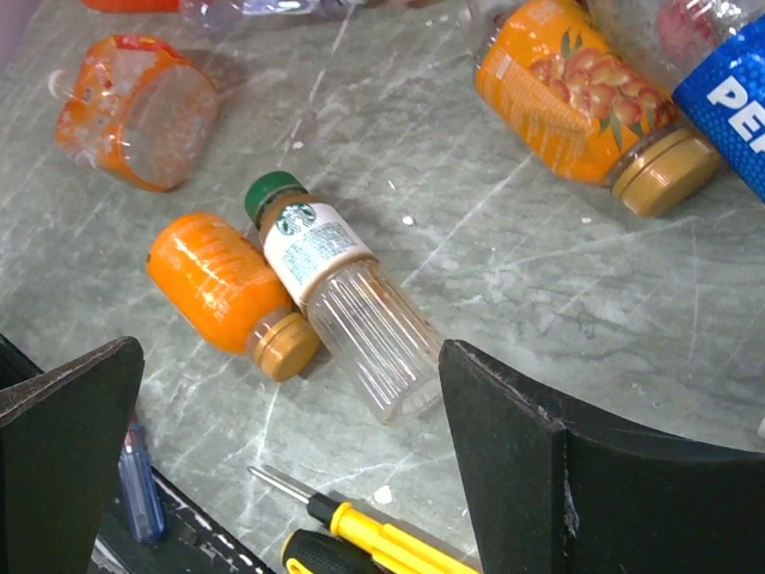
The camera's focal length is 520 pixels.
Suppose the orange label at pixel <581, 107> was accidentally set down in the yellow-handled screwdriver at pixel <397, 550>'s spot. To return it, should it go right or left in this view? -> right
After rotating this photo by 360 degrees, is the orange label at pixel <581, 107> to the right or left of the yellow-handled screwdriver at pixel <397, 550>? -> right
